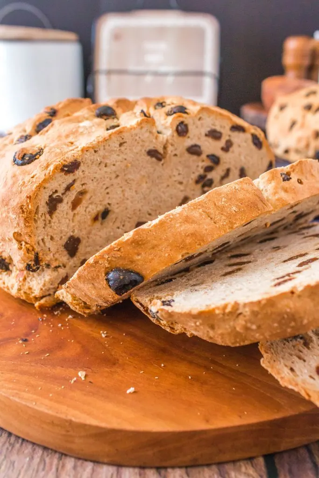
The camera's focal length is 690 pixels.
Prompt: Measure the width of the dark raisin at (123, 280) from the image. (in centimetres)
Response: 1.1 cm

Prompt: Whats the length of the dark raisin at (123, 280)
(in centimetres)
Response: 1.6 cm

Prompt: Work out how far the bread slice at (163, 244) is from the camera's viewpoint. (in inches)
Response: 11.6 in

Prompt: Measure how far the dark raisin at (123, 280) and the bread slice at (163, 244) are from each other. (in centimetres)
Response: 2.4 cm

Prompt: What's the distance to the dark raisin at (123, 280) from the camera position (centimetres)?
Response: 29.9 cm

